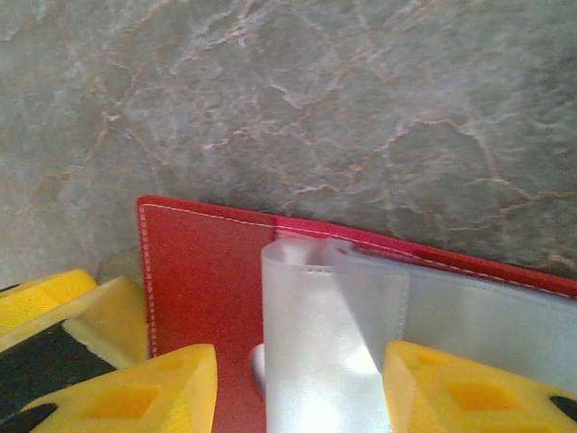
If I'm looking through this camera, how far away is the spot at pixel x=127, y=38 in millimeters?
146

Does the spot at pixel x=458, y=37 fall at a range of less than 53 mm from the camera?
No.

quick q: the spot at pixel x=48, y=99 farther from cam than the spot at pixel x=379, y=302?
Yes.

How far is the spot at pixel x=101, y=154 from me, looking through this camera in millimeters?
177

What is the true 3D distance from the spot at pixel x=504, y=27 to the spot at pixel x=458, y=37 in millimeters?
9

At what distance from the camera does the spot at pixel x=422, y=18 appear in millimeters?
82

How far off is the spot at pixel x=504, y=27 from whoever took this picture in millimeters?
73

